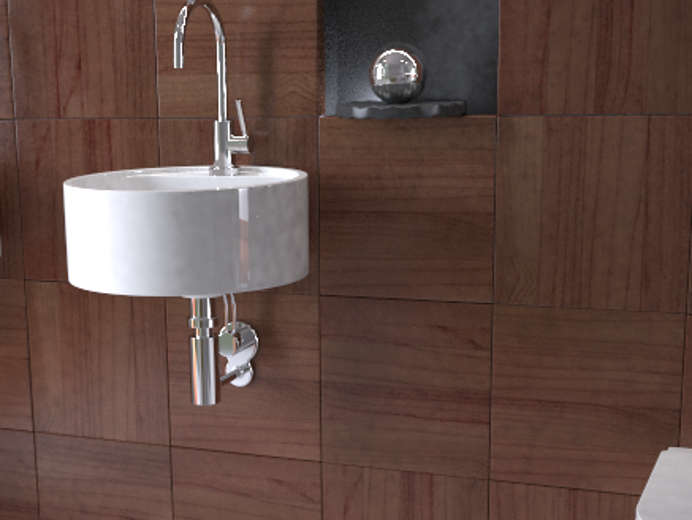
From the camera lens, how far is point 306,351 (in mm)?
2596

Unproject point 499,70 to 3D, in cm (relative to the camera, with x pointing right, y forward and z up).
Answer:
(25, 240, 31)

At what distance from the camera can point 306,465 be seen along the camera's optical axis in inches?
104

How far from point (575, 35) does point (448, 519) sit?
2.84 feet

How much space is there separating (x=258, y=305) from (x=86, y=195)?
0.48 meters

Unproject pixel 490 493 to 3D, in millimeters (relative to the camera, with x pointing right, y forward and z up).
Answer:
(255, 2517, -416)

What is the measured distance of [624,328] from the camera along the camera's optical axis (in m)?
2.40

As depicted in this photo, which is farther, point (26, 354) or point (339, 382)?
point (26, 354)

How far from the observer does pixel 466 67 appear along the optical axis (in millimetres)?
2538

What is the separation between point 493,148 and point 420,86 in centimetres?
16

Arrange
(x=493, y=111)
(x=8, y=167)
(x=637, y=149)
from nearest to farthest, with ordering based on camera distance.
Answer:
(x=637, y=149), (x=493, y=111), (x=8, y=167)

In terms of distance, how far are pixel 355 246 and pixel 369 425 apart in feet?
1.08

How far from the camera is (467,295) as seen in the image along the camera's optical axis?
2.48 m

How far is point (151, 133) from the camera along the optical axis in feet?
8.64

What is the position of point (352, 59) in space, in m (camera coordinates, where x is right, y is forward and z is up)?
(0.01, 2.60, 0.36)

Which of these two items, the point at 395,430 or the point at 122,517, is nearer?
the point at 395,430

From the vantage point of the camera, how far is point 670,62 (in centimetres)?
231

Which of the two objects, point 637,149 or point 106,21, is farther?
point 106,21

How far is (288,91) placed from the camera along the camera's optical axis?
8.30 feet

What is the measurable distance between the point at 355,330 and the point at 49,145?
27.7 inches

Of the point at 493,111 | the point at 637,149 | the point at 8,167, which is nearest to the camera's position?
the point at 637,149

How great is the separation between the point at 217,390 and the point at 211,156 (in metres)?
0.44

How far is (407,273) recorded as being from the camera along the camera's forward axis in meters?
2.51
